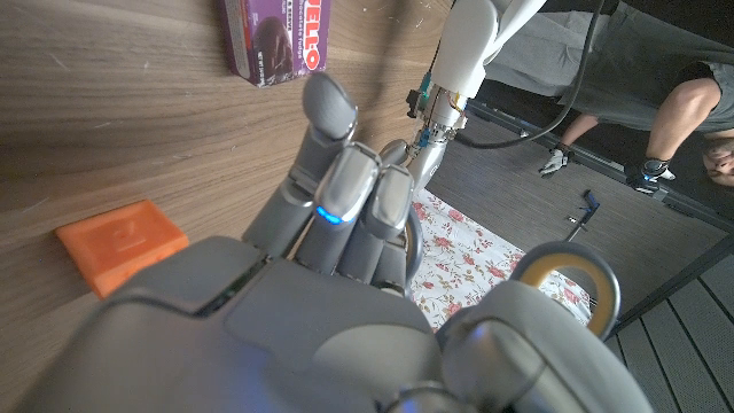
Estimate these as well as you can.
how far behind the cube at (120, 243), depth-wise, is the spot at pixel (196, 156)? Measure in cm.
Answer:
The spot at pixel (196, 156) is farther by 4.9 cm.
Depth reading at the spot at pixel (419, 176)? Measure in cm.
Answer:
The depth is 42.5 cm.
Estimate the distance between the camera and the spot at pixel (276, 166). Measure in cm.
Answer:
Maybe 32.1 cm.
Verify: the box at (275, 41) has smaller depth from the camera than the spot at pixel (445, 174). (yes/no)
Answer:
Yes.
